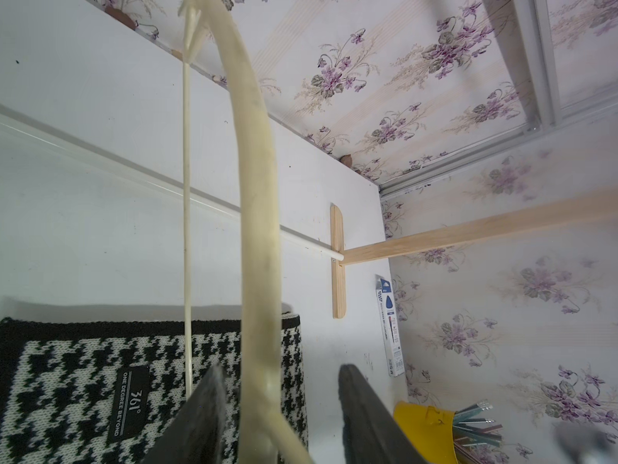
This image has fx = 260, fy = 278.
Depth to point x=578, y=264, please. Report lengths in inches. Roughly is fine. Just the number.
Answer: 23
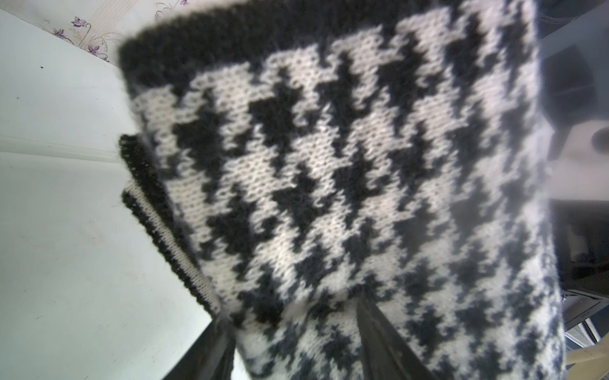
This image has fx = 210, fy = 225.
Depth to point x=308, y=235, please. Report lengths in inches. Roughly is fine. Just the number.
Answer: 3
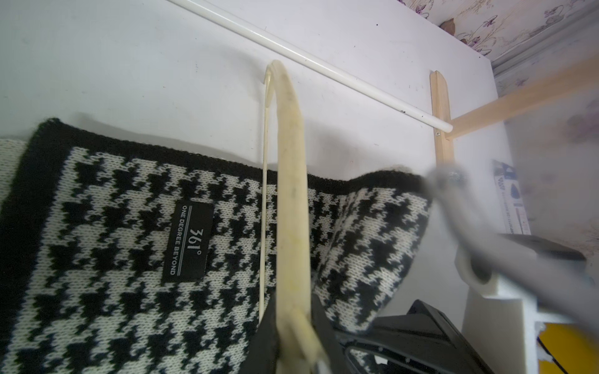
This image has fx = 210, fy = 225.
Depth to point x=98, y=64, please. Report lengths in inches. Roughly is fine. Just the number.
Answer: 7
